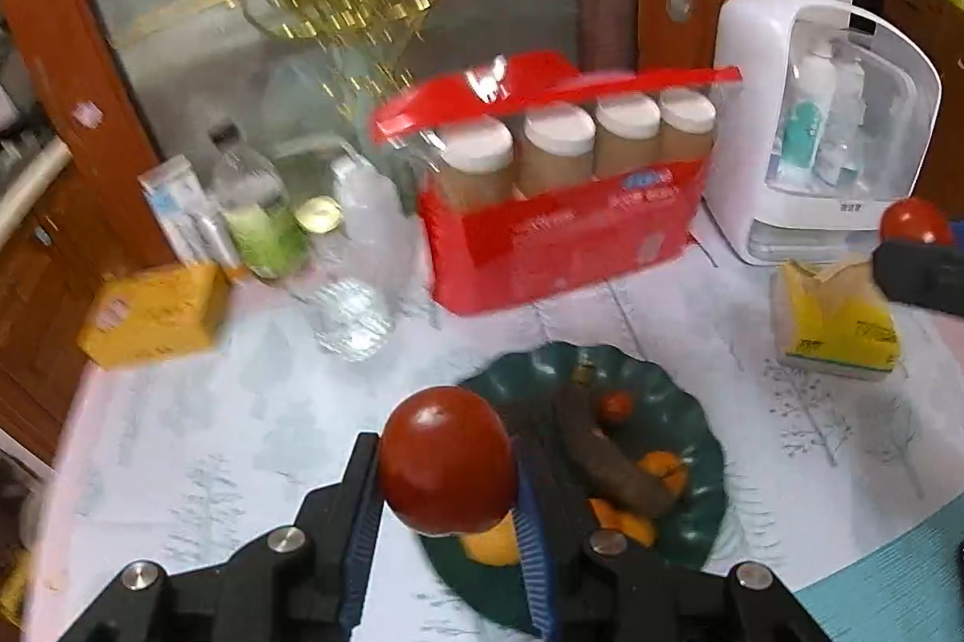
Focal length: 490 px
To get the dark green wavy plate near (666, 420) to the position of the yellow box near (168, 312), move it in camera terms 48 centimetres to the left, 9 centimetres up and 13 centimetres forward.
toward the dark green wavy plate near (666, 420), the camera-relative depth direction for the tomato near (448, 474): farther
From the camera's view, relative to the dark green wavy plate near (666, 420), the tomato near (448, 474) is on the left.
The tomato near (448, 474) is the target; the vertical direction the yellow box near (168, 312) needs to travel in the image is down.
